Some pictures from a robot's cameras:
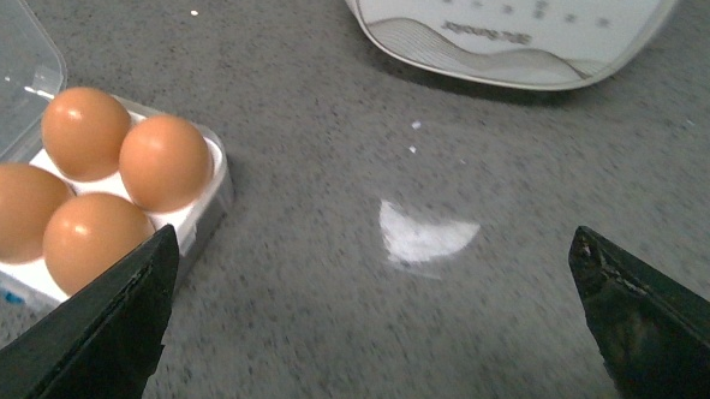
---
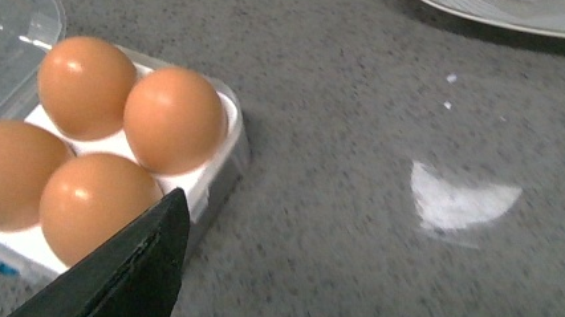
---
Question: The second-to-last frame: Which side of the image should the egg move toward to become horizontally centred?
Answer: right

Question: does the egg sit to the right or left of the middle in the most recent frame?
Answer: left

